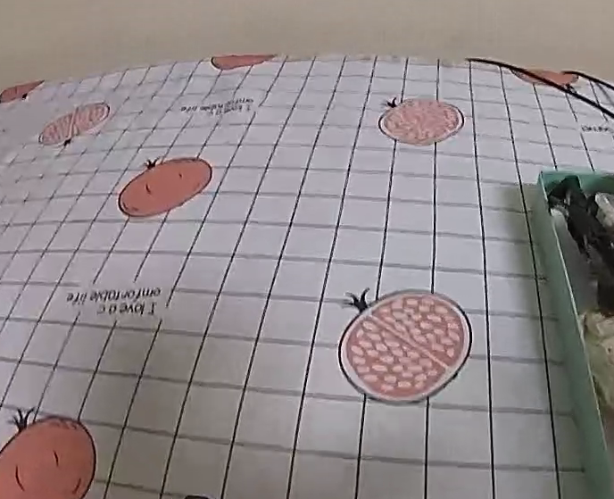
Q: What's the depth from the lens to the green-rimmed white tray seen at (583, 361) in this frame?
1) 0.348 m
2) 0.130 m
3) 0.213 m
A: 3) 0.213 m
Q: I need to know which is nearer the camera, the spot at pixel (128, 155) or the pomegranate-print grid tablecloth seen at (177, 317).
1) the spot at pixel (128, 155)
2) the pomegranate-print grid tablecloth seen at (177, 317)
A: 2) the pomegranate-print grid tablecloth seen at (177, 317)
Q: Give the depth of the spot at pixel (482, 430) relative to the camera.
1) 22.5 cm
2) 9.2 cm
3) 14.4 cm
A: 1) 22.5 cm
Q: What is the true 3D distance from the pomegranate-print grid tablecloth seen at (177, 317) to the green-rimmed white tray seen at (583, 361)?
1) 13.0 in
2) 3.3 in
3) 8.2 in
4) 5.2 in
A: 3) 8.2 in
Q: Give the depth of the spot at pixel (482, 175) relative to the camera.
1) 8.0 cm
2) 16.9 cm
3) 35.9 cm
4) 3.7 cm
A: 3) 35.9 cm
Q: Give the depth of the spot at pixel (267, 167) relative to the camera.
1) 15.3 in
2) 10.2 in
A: 1) 15.3 in
